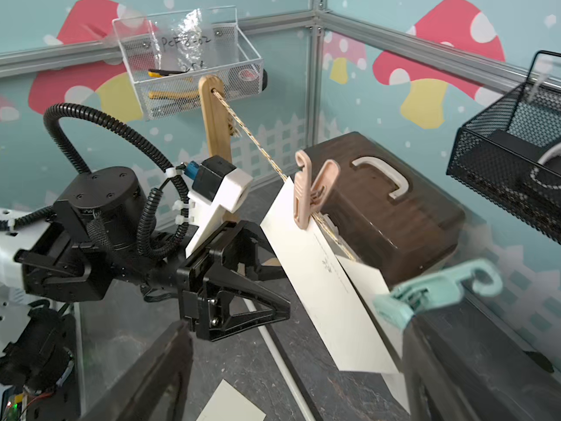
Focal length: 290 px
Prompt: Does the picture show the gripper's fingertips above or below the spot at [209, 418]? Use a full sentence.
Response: In the picture, the gripper's fingertips are above the spot at [209, 418].

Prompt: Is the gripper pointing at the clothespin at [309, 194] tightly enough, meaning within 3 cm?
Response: yes

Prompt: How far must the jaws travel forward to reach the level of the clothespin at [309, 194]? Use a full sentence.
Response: The clothespin at [309, 194] lies ahead of the gripper tips, along the gripper axis, by 11.1 cm.

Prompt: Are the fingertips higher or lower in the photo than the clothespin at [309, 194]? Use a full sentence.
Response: In the photo, the fingertips appear lower than the clothespin at [309, 194].

